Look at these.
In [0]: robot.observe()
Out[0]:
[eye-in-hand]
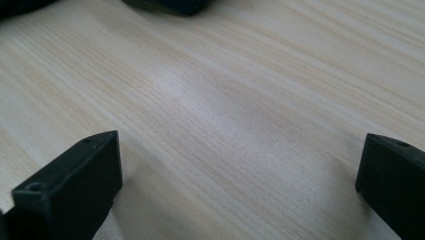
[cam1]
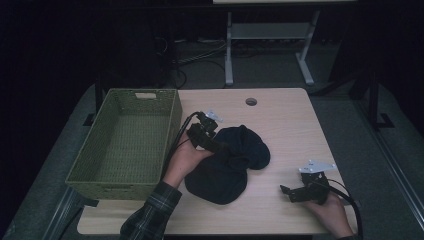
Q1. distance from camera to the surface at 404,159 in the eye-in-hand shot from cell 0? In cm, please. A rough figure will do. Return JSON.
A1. {"answer_cm": 7}

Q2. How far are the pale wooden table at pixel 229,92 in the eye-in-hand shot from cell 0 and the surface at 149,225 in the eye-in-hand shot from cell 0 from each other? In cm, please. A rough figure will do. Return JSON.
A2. {"answer_cm": 7}

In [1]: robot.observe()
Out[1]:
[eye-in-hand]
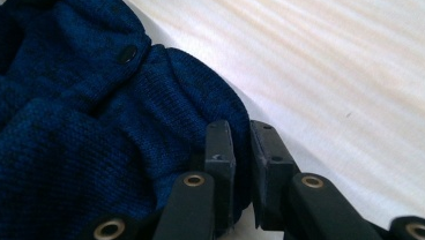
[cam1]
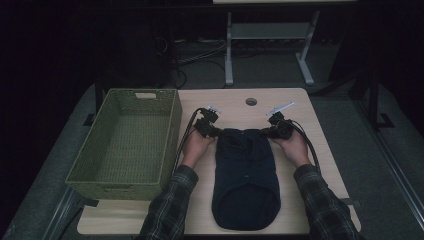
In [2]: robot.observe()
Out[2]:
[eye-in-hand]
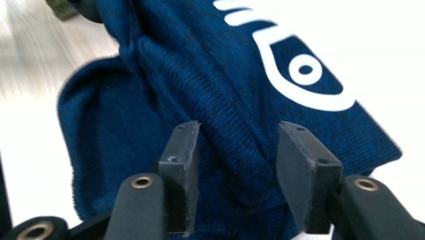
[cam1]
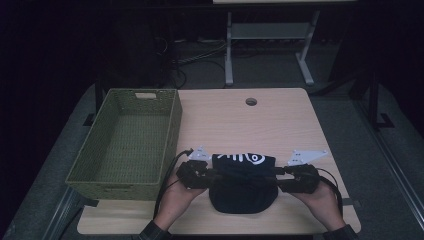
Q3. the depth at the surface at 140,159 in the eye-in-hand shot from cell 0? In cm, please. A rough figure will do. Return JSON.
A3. {"answer_cm": 11}

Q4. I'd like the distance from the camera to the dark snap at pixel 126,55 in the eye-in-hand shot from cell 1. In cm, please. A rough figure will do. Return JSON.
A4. {"answer_cm": 11}

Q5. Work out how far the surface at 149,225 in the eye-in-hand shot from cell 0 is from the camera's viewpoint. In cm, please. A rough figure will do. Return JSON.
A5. {"answer_cm": 9}

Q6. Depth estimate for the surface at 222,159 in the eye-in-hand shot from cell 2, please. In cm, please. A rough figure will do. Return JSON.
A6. {"answer_cm": 11}

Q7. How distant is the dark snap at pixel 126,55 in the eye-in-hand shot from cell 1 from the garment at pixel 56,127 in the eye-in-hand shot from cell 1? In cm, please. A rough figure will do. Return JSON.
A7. {"answer_cm": 5}

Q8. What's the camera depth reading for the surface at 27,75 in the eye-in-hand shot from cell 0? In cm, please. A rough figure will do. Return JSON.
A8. {"answer_cm": 13}

